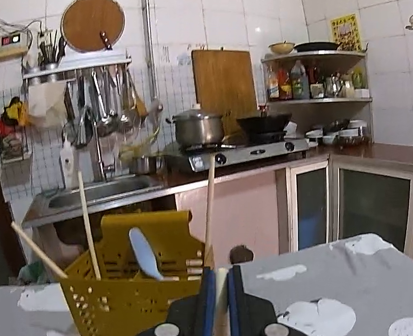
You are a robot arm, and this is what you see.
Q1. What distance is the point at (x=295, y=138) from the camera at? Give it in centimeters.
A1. 160

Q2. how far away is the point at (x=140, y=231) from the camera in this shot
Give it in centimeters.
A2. 31

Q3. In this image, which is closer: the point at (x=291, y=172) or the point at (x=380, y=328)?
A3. point at (x=380, y=328)

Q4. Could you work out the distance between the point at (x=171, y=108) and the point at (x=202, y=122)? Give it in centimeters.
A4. 41

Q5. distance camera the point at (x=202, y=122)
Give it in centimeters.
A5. 139

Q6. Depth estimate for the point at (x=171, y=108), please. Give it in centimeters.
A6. 173

